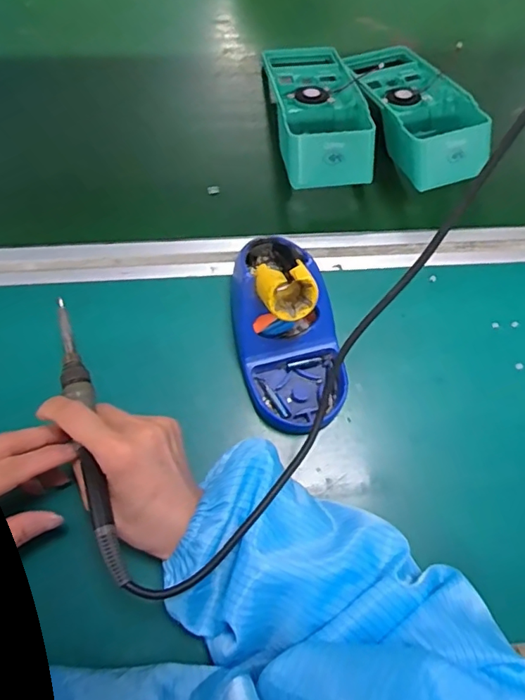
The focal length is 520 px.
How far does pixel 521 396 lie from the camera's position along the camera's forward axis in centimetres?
42.8

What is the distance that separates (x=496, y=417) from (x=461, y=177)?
0.22 metres

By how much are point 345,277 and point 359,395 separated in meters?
0.11

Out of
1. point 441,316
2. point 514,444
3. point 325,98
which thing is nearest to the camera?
point 514,444

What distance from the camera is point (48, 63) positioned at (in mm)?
533

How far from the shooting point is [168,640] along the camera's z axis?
0.35m

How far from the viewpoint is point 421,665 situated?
0.832 ft

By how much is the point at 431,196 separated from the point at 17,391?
41.1 cm

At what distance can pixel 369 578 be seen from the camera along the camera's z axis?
1.047ft

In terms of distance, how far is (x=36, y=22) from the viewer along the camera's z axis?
584 mm

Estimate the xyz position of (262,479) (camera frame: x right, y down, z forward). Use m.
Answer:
(0.000, 0.085, 0.342)

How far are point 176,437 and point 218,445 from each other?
5.0 centimetres

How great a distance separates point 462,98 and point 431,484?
36.6cm

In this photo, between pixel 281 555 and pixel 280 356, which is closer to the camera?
pixel 281 555

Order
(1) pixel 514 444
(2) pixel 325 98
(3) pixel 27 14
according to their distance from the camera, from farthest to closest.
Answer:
(3) pixel 27 14, (2) pixel 325 98, (1) pixel 514 444

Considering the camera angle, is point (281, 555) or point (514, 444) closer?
point (281, 555)

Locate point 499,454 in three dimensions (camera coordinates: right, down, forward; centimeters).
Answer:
(18.4, 8.1, 40.5)

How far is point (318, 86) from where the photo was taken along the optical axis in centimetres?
52.8

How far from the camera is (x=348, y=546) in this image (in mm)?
325

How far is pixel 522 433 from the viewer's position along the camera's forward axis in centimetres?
41.4

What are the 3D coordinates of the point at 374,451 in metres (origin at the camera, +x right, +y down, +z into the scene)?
(0.088, 0.080, 0.408)

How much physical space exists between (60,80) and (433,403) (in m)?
0.48

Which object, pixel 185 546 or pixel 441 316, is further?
pixel 441 316
